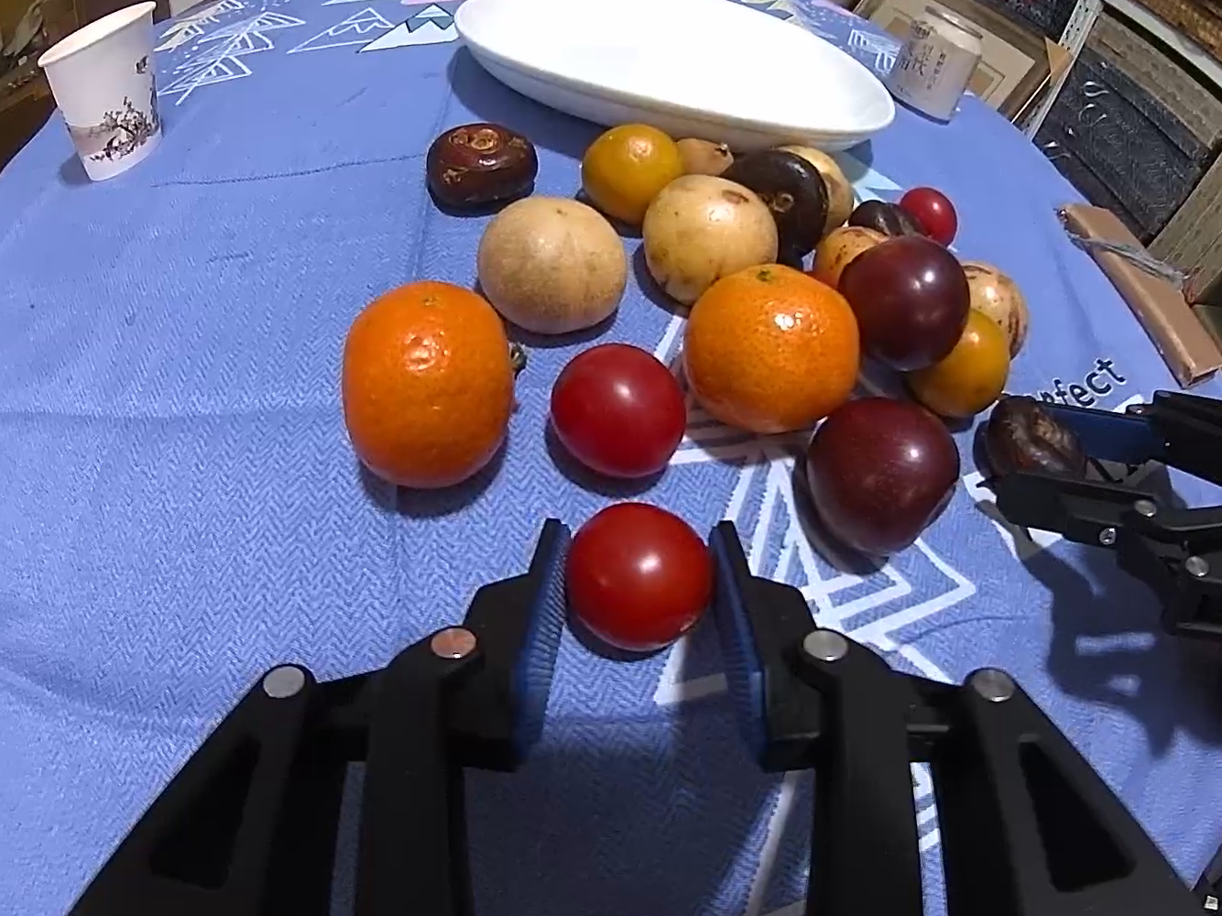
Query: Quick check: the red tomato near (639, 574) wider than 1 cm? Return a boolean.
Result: True
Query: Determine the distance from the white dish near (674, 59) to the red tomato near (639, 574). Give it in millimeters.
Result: ~327 mm
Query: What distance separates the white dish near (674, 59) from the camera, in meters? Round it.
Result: About 0.31 m.
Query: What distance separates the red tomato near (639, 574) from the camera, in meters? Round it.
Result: It's 0.10 m away.
